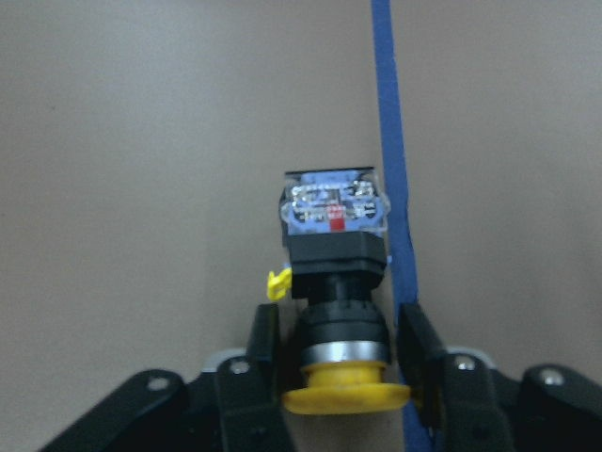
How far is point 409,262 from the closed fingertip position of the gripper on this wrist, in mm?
42

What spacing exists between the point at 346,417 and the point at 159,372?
2.92 inches

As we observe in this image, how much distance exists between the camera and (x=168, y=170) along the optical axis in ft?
0.623

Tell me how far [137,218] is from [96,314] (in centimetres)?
4.1

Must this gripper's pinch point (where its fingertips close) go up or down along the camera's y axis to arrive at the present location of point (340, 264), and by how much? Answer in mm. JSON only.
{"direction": "up", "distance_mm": 26}

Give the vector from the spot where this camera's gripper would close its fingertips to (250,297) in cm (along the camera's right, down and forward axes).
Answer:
(-3.4, -1.1, 1.1)

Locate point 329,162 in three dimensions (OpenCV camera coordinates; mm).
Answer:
(9, -27, 194)

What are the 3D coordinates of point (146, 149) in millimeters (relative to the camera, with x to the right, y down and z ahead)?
(-71, -33, 194)

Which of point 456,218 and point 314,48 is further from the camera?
point 314,48

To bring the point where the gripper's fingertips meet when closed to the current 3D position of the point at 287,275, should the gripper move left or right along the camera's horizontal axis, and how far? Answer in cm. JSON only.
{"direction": "left", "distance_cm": 1.8}

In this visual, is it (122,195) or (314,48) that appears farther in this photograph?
(314,48)

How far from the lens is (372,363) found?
132 millimetres

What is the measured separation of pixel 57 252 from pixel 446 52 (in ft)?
0.661

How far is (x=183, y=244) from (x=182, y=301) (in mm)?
23

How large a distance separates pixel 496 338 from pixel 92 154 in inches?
7.19

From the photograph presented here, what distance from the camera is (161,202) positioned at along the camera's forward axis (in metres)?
0.184

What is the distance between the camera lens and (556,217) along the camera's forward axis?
0.188 m

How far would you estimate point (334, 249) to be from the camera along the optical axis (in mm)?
145

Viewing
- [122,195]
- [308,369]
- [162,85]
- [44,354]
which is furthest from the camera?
[162,85]

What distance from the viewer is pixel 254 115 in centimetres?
20.3

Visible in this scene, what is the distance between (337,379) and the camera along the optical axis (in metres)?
0.129

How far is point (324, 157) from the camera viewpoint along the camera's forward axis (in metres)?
0.195

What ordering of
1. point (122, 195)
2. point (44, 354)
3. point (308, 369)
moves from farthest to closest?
1. point (122, 195)
2. point (44, 354)
3. point (308, 369)

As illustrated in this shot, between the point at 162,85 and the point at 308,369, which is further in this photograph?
the point at 162,85

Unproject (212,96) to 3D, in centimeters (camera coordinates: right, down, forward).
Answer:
(-4.5, -6.0, 20.6)

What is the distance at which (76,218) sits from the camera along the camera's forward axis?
18.0 centimetres

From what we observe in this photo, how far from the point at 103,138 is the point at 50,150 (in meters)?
0.023
